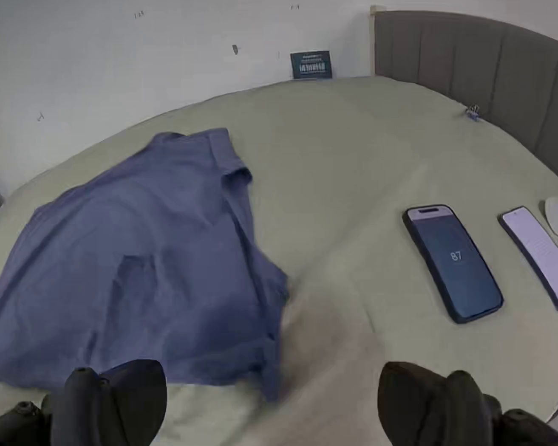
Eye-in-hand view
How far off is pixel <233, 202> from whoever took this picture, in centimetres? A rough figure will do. About 30 cm
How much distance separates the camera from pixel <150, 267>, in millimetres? About 249 mm
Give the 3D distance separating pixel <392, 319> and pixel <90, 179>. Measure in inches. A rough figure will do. About 28 in
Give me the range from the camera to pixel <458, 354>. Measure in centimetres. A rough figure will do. About 15 cm
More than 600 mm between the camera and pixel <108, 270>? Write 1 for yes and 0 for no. 0
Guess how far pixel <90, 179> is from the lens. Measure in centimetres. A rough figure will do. About 51 cm
